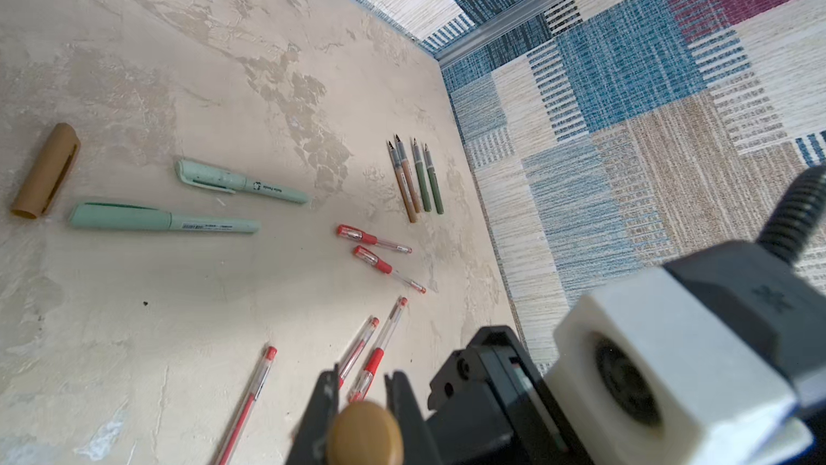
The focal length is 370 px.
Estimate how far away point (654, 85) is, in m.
0.69
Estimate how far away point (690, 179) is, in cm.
66.1
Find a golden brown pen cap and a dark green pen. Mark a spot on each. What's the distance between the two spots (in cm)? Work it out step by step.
Golden brown pen cap: pixel (57, 157), depth ≈ 22.2 cm
Dark green pen: pixel (430, 169), depth ≈ 66.2 cm
Gap across the image ≈ 30.6 cm
Depth gap = 66.2 - 22.2 = 44.0 cm
Total distance = √(gap across the image² + depth gap²) = √(30.6² + 44.0²) = 53.6 cm
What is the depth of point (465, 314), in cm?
61.1
